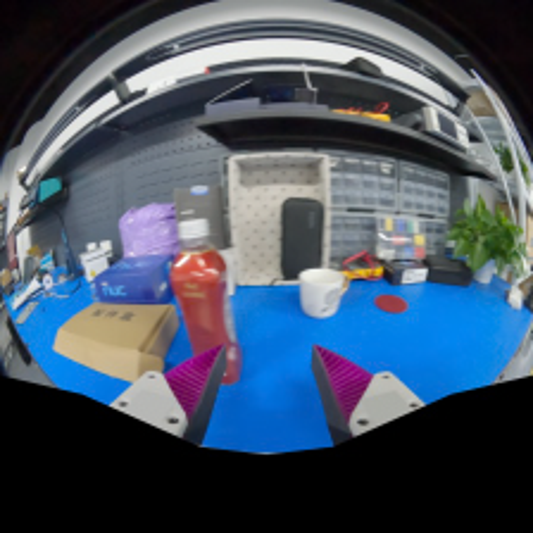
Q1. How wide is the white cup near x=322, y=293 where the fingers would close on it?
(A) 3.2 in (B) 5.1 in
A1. A

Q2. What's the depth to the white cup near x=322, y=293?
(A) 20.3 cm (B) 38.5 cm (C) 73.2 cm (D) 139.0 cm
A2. B

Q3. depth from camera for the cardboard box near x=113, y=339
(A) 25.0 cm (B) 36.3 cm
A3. A

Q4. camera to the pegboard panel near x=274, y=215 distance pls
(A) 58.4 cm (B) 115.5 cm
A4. A

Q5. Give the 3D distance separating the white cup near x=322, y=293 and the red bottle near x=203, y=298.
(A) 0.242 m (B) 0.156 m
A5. A

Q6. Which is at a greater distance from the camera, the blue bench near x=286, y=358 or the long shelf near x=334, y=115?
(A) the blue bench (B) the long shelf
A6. B

